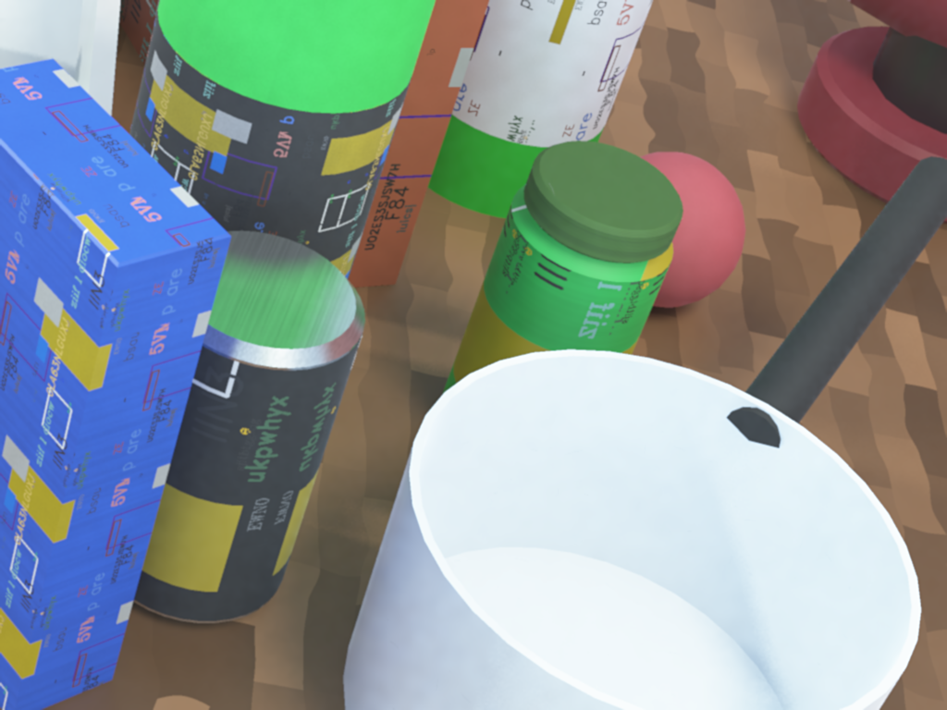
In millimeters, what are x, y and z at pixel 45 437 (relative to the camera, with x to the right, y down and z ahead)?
(-121, 24, 627)

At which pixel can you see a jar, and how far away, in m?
(574,258), 0.784 m

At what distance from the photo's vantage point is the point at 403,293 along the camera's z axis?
3.006 ft

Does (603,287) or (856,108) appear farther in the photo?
(856,108)

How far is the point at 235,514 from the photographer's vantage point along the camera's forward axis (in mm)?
706

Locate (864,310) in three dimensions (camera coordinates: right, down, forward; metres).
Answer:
(0.143, -0.016, 0.809)

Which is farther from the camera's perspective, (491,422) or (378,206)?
(378,206)

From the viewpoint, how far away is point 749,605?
79.4cm

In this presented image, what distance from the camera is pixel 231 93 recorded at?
2.330 ft

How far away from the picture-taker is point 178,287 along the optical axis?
0.60 metres

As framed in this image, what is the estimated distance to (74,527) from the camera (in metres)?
0.64

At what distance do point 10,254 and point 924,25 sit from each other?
1.884 feet

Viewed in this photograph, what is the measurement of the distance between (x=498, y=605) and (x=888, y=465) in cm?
21.7

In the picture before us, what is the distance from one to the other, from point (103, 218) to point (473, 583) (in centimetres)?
25.1

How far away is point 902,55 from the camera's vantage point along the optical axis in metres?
1.08

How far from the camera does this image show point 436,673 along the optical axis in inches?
26.28

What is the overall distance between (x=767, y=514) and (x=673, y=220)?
110mm

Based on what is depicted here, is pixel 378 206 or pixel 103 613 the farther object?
pixel 378 206
